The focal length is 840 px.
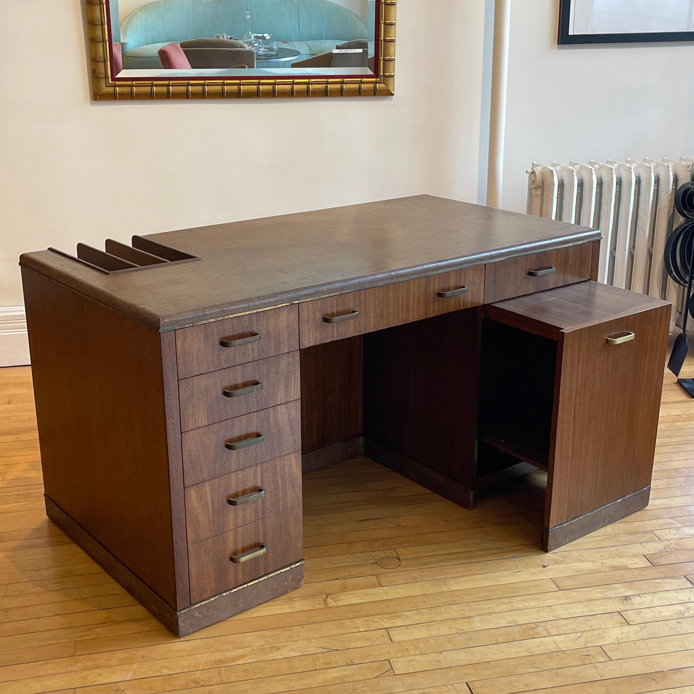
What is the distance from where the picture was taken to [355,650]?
6.39 feet

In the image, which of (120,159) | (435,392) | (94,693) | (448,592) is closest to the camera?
(94,693)

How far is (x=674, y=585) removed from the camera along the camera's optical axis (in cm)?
220

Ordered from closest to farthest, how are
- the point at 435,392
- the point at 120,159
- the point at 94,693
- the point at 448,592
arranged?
1. the point at 94,693
2. the point at 448,592
3. the point at 435,392
4. the point at 120,159

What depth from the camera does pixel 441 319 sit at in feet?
8.21

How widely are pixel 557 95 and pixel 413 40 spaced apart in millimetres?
741

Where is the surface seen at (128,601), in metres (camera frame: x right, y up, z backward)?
(-0.55, -0.64, -2.12)

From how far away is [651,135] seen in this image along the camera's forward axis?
13.5ft

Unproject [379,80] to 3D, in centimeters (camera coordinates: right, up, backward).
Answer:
(14, 119, -375)

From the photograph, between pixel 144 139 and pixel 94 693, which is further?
pixel 144 139

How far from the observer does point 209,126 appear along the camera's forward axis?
363 cm

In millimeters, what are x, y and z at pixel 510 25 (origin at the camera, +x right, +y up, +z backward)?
(742, 1459, -3802)

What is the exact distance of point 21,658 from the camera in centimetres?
191

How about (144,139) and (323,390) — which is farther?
(144,139)

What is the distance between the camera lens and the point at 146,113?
3.54 metres

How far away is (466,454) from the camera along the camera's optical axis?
8.29 feet

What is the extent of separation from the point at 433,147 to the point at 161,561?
260 centimetres

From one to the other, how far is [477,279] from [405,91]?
1.85 meters

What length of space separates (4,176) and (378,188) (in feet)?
5.35

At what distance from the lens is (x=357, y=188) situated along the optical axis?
3.91 meters

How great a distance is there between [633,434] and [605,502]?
214mm

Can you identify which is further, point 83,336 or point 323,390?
point 323,390

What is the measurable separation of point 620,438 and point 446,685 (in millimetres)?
909
